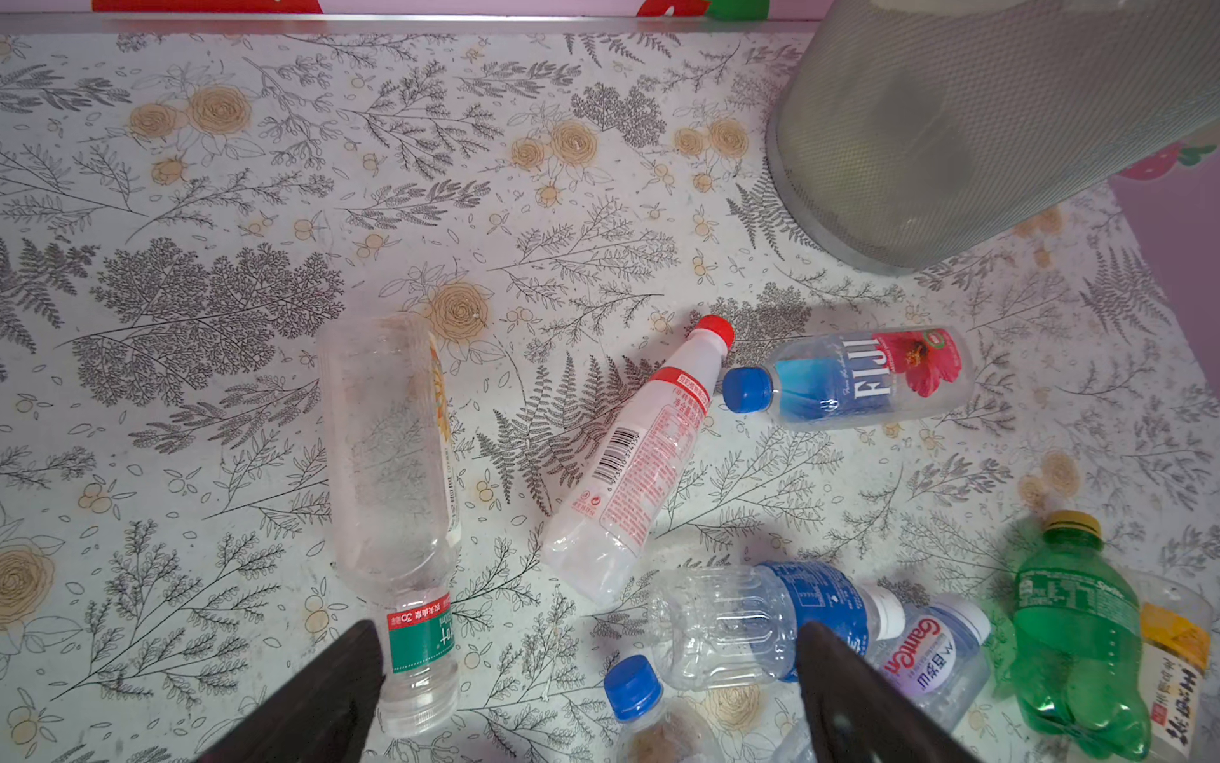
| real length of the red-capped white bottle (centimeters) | 19.5 |
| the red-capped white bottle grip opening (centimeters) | 5.0 |
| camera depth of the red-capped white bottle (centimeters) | 23.3 |
